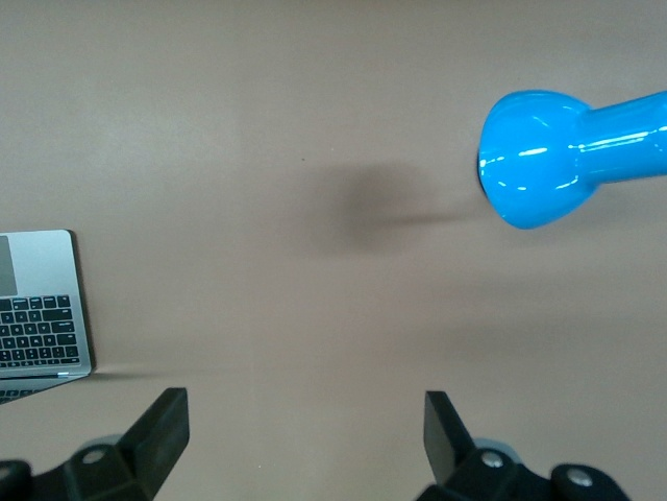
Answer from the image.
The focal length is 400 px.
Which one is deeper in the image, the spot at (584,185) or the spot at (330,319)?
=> spot at (330,319)
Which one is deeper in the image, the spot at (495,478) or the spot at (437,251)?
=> spot at (437,251)
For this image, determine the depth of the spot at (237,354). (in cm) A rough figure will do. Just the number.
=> 59
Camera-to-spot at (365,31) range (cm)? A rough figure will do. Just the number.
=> 53
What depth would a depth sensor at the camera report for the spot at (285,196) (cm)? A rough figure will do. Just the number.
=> 56
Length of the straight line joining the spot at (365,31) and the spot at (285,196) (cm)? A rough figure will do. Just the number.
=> 24
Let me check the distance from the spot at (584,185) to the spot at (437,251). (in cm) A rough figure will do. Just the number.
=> 28
